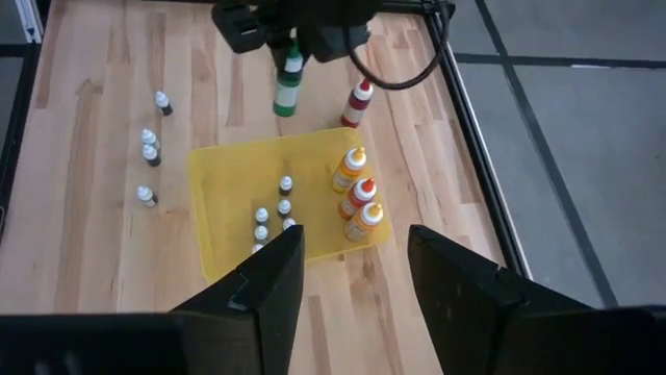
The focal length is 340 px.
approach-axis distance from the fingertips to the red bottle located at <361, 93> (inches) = 17.6
